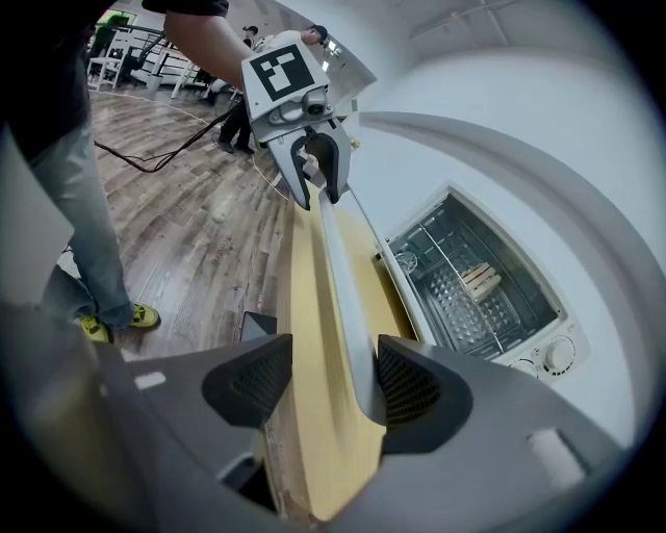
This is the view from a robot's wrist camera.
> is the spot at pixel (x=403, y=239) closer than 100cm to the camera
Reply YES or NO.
YES.
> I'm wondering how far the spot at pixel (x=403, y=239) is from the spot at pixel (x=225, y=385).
Looks like 42.2cm.
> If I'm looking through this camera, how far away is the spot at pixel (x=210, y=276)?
Roughly 74.3cm.
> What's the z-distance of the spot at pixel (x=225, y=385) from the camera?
4.4cm.
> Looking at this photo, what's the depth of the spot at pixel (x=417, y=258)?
Depth: 45.7cm.
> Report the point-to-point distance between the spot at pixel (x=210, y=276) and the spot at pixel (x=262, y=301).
It comes to 33.4cm.
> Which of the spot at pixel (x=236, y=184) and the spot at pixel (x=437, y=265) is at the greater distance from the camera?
The spot at pixel (x=236, y=184) is further.
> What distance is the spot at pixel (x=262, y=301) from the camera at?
Maybe 89.4cm.
